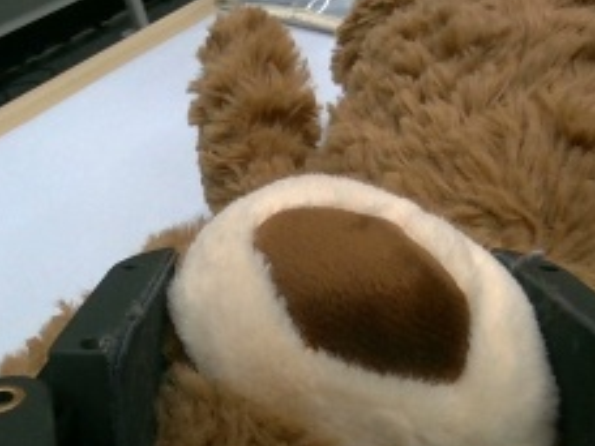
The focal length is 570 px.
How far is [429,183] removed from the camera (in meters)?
0.125

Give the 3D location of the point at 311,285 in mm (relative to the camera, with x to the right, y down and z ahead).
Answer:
(2, 9, 83)

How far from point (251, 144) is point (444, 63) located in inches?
2.19

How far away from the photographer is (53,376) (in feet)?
0.222

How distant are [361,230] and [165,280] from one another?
0.107 feet

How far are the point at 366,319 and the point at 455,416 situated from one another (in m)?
0.017

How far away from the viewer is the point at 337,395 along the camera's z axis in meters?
0.078

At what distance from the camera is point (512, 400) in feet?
0.252

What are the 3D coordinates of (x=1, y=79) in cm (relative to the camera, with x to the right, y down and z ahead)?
(-110.6, -53.5, 210.4)

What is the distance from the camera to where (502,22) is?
0.149 metres

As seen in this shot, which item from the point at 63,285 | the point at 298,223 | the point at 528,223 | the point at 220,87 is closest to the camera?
the point at 298,223

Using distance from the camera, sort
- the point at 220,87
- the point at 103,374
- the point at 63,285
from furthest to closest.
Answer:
1. the point at 63,285
2. the point at 220,87
3. the point at 103,374

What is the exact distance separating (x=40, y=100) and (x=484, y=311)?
43.1 centimetres

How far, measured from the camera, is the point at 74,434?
0.066 meters

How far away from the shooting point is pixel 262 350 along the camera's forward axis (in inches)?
3.20

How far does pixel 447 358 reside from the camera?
78mm

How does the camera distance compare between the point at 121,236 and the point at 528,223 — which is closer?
the point at 528,223

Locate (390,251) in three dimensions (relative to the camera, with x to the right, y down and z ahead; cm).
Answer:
(1.4, 0.4, 8.4)

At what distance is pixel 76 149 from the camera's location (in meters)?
0.354

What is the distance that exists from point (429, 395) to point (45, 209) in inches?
11.20

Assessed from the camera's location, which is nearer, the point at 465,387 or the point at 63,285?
the point at 465,387

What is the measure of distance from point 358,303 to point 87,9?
97.49 inches

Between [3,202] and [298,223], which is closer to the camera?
[298,223]
